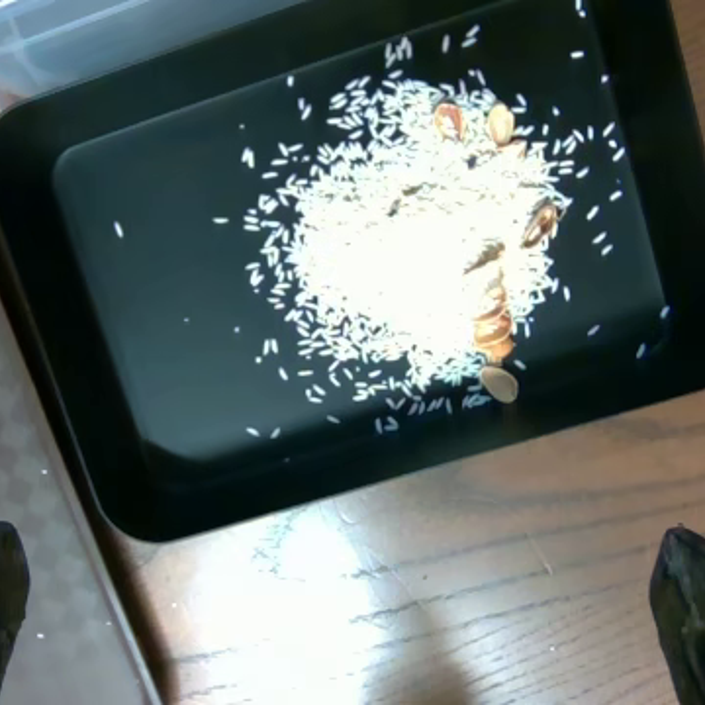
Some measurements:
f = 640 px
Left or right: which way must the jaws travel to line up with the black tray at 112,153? Left, judging by the image.
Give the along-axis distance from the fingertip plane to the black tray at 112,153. About 225 millimeters along the axis.
